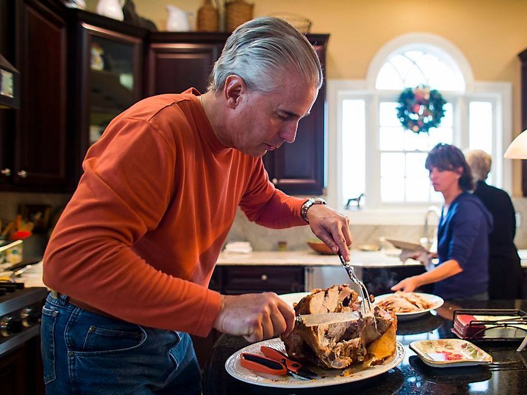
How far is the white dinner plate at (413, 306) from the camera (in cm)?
170.6
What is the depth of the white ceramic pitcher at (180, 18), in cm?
364.3
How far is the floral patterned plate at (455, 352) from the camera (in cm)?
122.2
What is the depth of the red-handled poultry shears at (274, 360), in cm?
112.4
